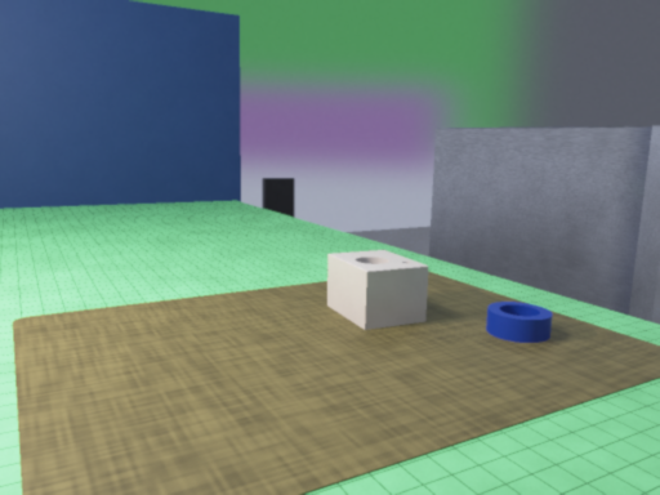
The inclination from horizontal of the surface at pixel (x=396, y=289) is 90°.
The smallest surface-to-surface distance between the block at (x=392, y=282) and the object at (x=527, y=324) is 5cm.
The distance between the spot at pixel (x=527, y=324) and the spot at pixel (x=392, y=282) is 11cm.
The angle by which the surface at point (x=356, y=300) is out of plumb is 0°.
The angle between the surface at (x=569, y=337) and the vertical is 90°.
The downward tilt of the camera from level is 11°.
